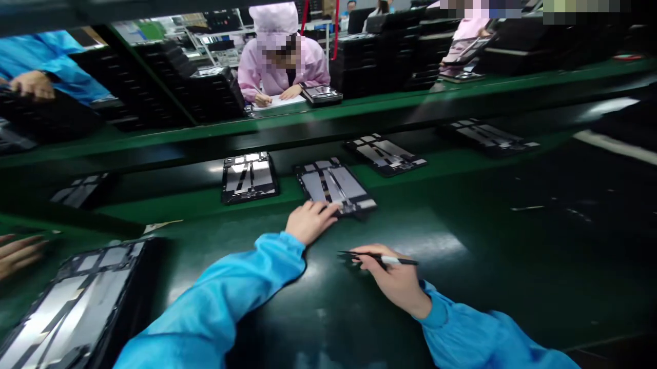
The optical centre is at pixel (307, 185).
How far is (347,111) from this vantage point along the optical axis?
840mm

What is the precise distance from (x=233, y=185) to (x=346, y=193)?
32.2cm

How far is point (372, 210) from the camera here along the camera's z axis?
1.278 feet

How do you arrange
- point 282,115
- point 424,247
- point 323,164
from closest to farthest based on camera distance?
point 424,247
point 323,164
point 282,115

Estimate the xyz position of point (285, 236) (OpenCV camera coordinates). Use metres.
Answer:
(-0.042, 0.130, 0.314)

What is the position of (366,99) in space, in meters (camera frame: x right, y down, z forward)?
(0.309, -0.601, 0.860)

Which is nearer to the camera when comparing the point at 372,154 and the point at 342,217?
the point at 342,217

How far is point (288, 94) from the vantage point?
957mm

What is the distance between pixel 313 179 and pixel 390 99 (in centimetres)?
81.2

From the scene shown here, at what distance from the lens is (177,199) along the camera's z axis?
0.49m

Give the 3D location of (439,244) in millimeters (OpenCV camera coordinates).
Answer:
(273, 162, 337)

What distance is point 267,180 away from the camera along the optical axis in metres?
0.48

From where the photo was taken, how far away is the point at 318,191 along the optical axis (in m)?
0.42

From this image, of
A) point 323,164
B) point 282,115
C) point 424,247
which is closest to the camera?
point 424,247

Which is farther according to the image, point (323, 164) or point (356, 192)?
point (323, 164)

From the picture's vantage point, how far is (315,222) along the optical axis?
322mm

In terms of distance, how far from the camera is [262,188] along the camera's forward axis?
45.9 cm

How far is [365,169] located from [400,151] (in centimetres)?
16.6

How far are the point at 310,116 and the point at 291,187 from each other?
2.000 feet

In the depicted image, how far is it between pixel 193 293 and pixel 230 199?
10.37 inches

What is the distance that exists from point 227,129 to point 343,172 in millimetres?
674

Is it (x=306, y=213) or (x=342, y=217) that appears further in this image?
(x=342, y=217)

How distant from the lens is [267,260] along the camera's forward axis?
0.26 m
